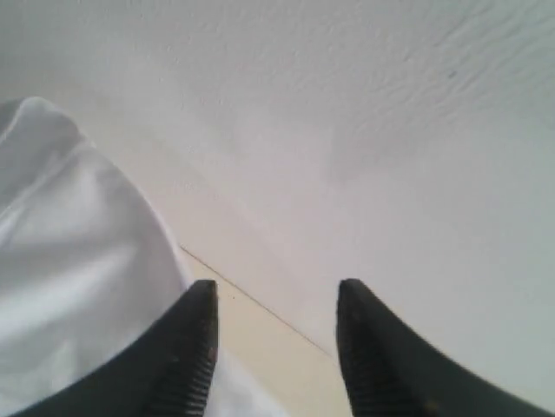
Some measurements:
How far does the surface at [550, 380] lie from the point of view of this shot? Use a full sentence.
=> Along the camera's viewing axis, the surface at [550, 380] is 0.202 m out.
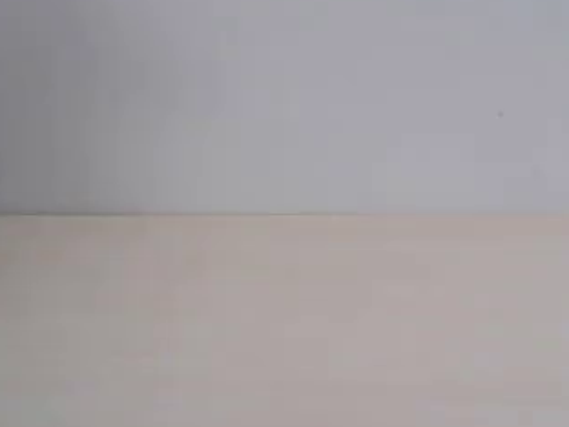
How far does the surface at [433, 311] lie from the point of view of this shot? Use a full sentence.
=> Along the camera's viewing axis, the surface at [433, 311] is 0.545 m out.
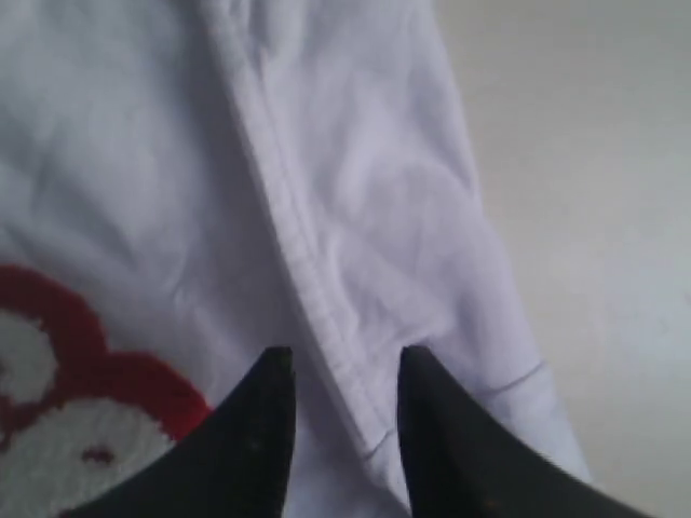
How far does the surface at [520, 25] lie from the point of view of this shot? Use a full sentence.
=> Along the camera's viewing axis, the surface at [520, 25] is 0.164 m out.
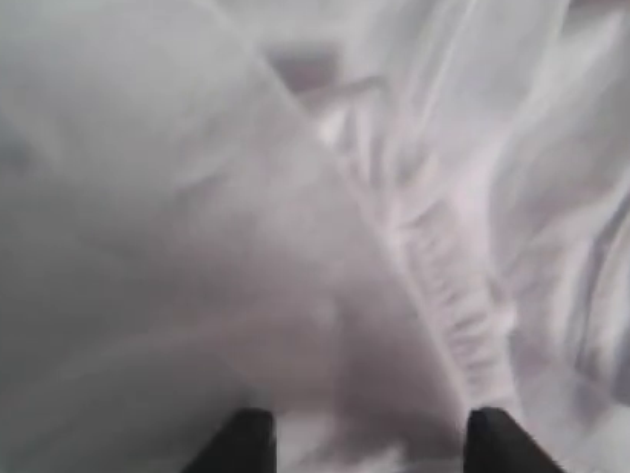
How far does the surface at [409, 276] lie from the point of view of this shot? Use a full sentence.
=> Along the camera's viewing axis, the surface at [409, 276] is 0.139 m out.
